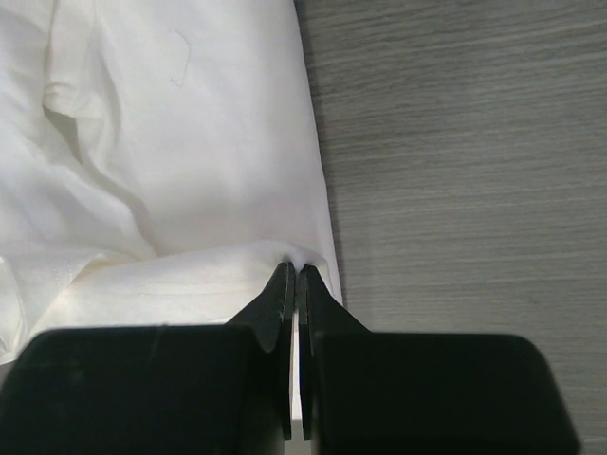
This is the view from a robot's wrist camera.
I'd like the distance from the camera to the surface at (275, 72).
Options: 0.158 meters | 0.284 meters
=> 0.158 meters
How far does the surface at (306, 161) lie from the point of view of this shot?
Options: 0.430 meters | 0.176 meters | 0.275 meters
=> 0.176 meters
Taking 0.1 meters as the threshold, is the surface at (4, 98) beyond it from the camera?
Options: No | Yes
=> Yes
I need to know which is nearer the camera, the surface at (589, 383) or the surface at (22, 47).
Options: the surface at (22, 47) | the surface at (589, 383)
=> the surface at (22, 47)
